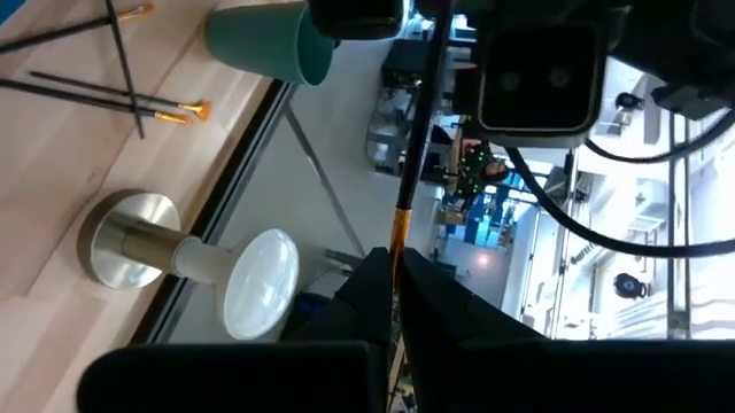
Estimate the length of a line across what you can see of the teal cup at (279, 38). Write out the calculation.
Actual size ~ 14.0 cm
Edge pixels: (205, 23), (334, 50)
Size in the image = sqrt((334 - 205)**2 + (50 - 23)**2) = 132 px
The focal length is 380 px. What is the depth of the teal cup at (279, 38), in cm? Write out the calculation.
Depth = focal length * actual size / size in the image = 380 * 14.0 / 132 = 40.3 cm
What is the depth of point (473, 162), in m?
3.628
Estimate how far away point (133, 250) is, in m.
0.341
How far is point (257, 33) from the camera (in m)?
0.372
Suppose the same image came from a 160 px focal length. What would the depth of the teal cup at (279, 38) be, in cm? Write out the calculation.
Depth = focal length * actual size / size in the image = 160 * 14.0 / 132 = 17.0 cm
